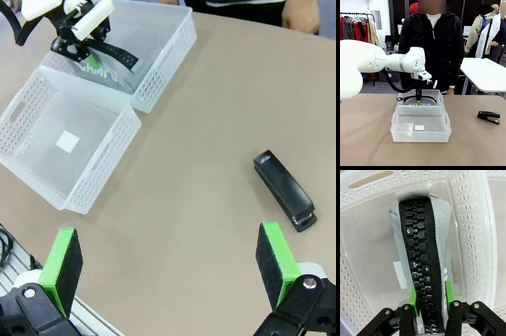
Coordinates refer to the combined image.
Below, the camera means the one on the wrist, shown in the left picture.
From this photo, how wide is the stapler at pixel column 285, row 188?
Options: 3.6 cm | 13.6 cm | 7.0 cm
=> 3.6 cm
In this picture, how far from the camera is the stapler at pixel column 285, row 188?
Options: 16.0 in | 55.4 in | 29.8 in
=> 16.0 in
